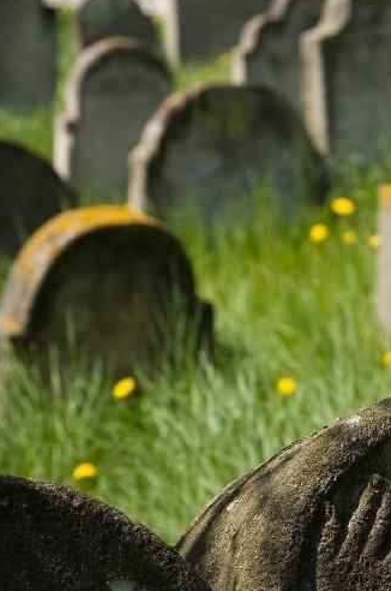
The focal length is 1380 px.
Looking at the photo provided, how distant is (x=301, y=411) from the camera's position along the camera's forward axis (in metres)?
3.62

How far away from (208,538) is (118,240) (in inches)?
115

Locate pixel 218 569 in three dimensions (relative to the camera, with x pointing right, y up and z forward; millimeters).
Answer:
(26, -303, 1524)

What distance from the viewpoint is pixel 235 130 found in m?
6.21

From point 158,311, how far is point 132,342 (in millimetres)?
137

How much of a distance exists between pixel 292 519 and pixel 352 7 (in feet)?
18.1

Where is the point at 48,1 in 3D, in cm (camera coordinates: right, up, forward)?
(-185, 370, 1749)

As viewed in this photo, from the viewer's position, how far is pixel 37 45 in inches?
398

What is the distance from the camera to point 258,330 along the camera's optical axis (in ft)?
15.7

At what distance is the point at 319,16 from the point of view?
889 centimetres

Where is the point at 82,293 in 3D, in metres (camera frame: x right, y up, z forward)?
(-0.36, 0.01, 4.45)

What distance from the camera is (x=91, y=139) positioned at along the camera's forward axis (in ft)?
25.2

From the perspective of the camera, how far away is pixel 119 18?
35.9 ft

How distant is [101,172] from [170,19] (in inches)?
174

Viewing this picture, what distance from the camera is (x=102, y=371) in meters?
4.48

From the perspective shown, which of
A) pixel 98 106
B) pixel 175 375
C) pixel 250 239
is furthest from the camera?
pixel 98 106

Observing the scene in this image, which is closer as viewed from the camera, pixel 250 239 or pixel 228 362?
pixel 228 362

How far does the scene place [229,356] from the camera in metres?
4.66

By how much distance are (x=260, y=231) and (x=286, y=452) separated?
454cm

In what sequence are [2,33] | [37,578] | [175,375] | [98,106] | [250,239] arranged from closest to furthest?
[37,578] → [175,375] → [250,239] → [98,106] → [2,33]

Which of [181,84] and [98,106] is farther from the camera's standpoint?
[181,84]

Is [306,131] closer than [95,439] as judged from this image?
No

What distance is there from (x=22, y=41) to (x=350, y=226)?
455cm
